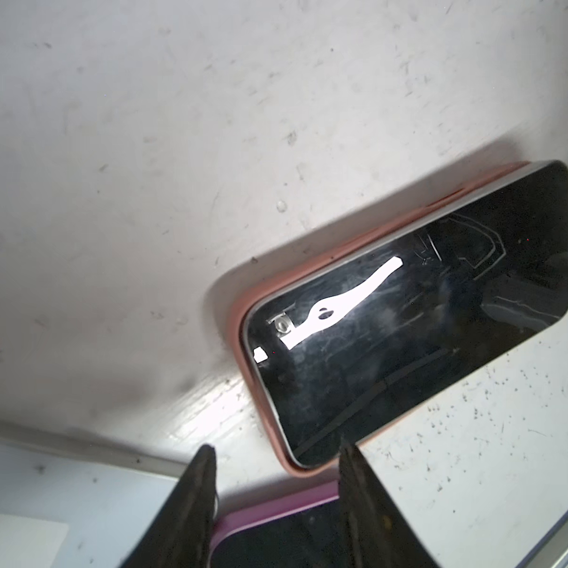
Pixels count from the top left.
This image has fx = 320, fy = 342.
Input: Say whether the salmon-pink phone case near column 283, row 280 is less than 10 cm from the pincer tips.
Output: Yes
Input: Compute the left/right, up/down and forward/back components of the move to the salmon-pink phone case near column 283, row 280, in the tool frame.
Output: Right by 0.4 cm, up by 3.7 cm, forward by 3.6 cm
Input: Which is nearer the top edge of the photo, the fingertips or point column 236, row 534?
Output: The fingertips
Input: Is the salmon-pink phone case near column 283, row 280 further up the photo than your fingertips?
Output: Yes
